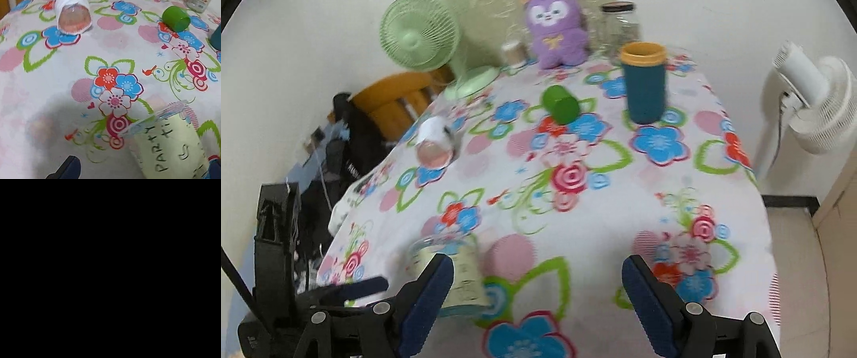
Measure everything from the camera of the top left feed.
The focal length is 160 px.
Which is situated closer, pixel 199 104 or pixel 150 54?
pixel 199 104

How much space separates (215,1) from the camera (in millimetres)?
484

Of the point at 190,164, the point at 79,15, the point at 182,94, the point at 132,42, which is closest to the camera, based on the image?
the point at 190,164

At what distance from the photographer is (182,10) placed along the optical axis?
0.294 metres

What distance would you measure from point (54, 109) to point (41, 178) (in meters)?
0.083

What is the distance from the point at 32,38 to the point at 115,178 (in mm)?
272

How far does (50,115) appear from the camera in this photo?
0.178 meters

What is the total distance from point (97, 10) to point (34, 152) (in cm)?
31.4

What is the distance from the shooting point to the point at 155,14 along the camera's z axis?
0.350 meters

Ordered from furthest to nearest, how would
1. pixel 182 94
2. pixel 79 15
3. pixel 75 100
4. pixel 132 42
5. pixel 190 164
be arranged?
pixel 132 42, pixel 79 15, pixel 182 94, pixel 75 100, pixel 190 164

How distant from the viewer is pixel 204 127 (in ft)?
0.608

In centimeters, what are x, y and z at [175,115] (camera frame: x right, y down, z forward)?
(5.1, 2.0, 11.4)

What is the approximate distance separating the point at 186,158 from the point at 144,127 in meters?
0.043

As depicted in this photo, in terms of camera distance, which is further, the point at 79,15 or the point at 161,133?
the point at 79,15

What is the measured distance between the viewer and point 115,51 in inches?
9.87

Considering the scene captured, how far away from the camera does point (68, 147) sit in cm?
15.8

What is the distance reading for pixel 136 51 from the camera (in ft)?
0.838

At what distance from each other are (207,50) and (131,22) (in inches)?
7.25

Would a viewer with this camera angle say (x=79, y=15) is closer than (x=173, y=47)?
Yes

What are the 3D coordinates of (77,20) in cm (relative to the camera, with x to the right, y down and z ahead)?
(-6.1, -12.0, 24.7)

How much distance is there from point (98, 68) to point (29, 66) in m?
0.111

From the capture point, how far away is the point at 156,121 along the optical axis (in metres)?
0.114

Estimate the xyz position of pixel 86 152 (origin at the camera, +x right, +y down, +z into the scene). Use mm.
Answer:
(-28, 66, 157)
